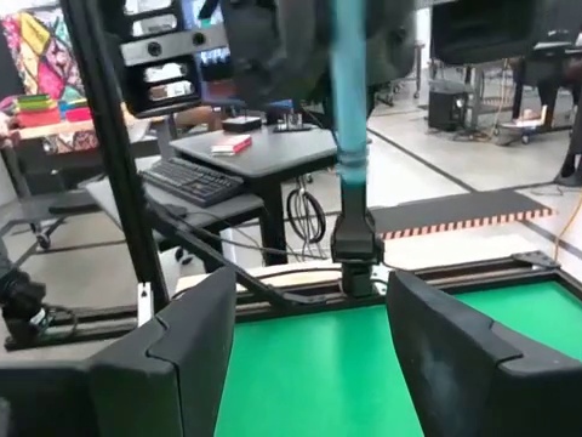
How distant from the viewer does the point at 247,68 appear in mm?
183

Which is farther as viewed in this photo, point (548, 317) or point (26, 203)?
point (26, 203)

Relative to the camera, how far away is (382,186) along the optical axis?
347.7cm

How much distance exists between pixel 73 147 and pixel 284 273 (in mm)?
2484

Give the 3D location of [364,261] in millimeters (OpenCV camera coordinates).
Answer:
(130, 77, 703)

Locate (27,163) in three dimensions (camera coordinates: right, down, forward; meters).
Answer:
(-1.863, -0.390, 2.668)

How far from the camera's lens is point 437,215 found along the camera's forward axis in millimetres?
2866

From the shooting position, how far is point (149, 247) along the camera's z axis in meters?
0.621

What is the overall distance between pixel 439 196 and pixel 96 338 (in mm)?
2946

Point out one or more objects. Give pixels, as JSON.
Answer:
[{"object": "teal crayon", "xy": [348, 84]}]

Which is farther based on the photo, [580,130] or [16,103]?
[580,130]

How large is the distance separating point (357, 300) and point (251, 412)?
273 millimetres

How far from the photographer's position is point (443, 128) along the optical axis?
4927mm

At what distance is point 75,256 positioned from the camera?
8.838 ft

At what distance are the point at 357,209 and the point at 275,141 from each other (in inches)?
27.75

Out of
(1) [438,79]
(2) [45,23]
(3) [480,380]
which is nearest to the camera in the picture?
(3) [480,380]

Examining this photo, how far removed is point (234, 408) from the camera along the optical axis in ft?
1.810

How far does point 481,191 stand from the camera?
3166mm
